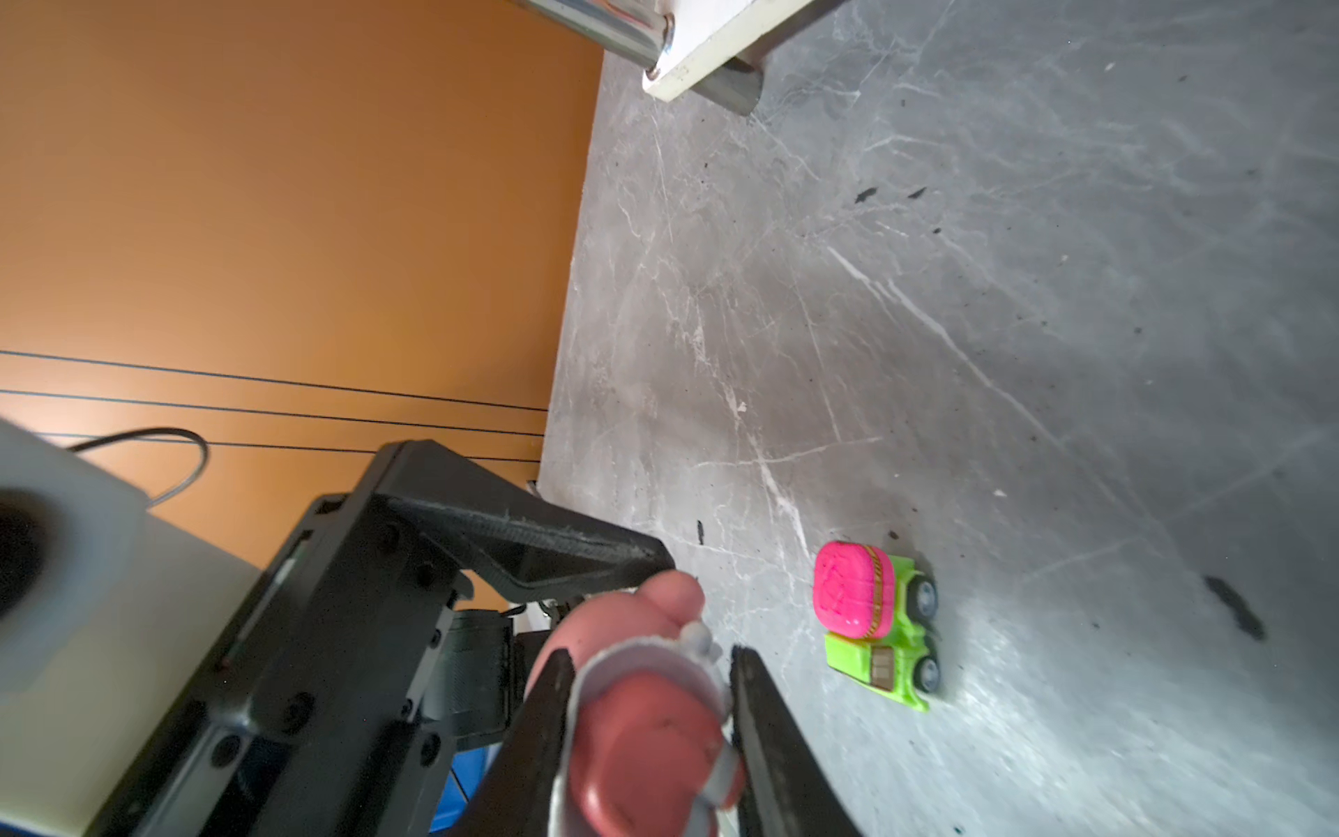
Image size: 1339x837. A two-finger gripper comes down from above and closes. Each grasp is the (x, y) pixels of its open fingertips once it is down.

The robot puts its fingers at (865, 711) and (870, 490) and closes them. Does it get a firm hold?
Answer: Yes

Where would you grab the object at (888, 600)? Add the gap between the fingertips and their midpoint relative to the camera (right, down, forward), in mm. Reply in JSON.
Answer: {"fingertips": [[849, 688], [934, 522]], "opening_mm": 72, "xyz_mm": [87, 71, 172]}

